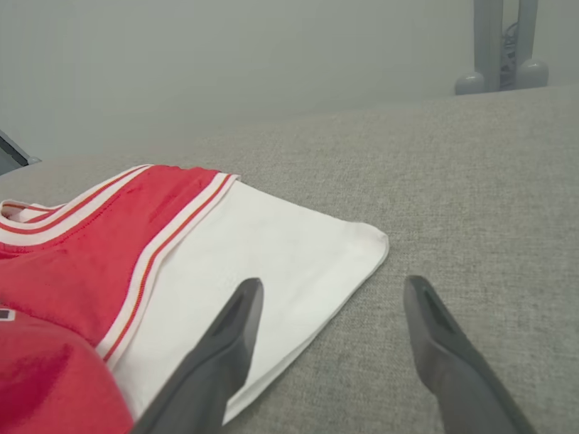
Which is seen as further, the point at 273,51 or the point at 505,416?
the point at 273,51

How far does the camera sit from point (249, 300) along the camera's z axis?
9.2cm

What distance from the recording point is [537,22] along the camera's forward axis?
0.39 m

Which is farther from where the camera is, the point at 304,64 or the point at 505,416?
the point at 304,64

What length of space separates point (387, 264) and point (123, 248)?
143mm

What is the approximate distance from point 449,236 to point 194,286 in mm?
118

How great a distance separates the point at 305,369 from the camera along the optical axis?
12.4 centimetres

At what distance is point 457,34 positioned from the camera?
1.385ft

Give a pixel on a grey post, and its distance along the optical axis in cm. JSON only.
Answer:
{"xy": [495, 28], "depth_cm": 40.9}

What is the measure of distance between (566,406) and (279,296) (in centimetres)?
10.3

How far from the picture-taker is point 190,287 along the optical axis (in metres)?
0.17

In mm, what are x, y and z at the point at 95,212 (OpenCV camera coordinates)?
(-121, -2, 234)

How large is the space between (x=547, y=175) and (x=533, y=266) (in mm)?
58

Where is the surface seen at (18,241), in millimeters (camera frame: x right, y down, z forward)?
(-174, 16, 242)

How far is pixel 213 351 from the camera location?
0.08 metres

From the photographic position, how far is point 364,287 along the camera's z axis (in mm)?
140

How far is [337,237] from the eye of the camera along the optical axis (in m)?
0.16
